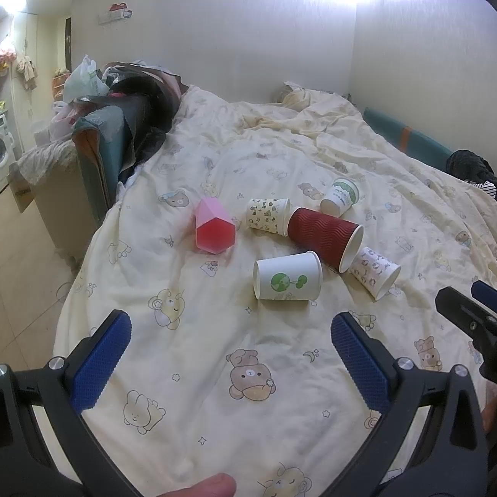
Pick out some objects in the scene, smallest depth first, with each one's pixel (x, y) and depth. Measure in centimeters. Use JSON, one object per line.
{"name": "white paper cup", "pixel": [297, 276], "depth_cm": 28.5}
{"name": "white paper cup", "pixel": [377, 273], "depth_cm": 30.4}
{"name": "red paper cup", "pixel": [337, 241], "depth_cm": 33.2}
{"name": "white paper cup", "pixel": [271, 215], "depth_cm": 39.4}
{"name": "white paper cup", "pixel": [343, 193], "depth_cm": 45.1}
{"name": "white plastic bag", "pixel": [61, 125], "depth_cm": 58.3}
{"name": "cardboard box", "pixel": [61, 199], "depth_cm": 64.6}
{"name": "white plastic bag", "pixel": [84, 81], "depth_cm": 70.3}

